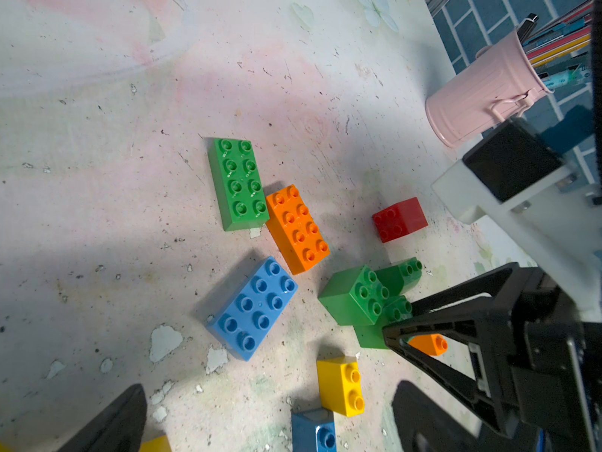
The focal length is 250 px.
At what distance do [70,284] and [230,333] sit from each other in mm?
96

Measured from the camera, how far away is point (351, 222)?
272 mm

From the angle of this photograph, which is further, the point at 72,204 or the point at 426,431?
the point at 72,204

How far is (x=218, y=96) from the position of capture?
0.740 ft

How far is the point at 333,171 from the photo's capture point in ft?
0.919

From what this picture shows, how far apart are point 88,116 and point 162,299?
12.7 centimetres

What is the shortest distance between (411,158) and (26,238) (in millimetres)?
405

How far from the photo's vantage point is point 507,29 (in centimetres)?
57.2

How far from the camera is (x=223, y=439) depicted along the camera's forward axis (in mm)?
147

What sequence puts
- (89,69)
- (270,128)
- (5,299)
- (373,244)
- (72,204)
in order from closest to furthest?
(5,299) < (72,204) < (89,69) < (270,128) < (373,244)

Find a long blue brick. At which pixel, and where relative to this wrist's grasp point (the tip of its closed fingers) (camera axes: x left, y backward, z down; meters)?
[253,307], offset (0.020, -0.069, -0.006)

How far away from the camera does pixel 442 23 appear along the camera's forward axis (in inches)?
25.63

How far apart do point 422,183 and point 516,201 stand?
26.2cm

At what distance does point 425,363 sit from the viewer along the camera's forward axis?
168 mm

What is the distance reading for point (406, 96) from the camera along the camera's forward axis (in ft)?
1.397

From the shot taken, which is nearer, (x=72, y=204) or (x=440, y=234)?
(x=72, y=204)

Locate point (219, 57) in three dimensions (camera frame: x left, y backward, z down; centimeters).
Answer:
(7.9, -24.0, -14.8)

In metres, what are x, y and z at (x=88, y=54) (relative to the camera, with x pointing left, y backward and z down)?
(0.154, -0.172, -0.116)
